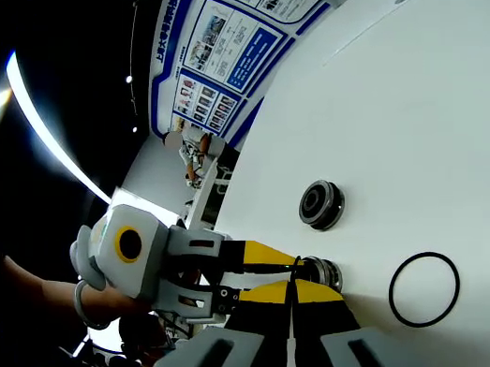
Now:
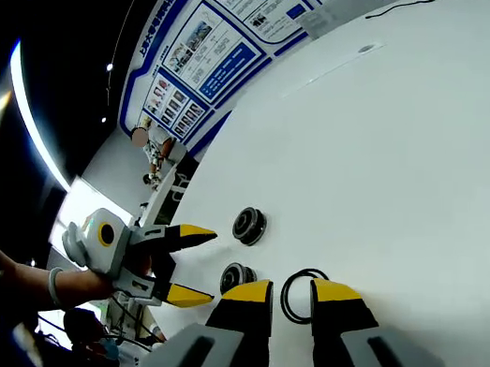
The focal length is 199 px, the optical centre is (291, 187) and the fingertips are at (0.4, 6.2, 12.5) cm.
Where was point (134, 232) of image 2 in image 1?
[174, 235]
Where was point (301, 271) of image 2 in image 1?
[411, 257]
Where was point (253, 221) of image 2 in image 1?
[328, 197]
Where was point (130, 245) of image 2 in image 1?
[168, 256]
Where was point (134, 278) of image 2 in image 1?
[181, 292]
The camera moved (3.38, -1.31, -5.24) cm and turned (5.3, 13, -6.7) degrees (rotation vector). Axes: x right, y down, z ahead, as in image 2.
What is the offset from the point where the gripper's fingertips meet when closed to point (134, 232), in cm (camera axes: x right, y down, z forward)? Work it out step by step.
Match in image 1: (174, 235)
Lens distortion: too large to triangulate
Estimated depth ≈ 20.1 cm
Right of the camera ≈ -21.2 cm
Down from the camera ≈ 6.1 cm
Offset = (right, down, depth) − fingertips = (-21.2, 6.1, 20.1) − (0.4, 6.2, 12.5) = (-21.6, -0.1, 7.6) cm
Between the fingers? no
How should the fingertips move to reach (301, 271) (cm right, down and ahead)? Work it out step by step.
Match in image 1: (411, 257)
Lens distortion: too large to triangulate
Estimated depth ≈ 15.5 cm
Right of the camera ≈ 0.8 cm
Down from the camera ≈ 7.1 cm
Offset = (right, down, depth) − fingertips = (0.8, 7.1, 15.5) − (0.4, 6.2, 12.5) = (0.4, 0.9, 3.0) cm
Between the fingers? no
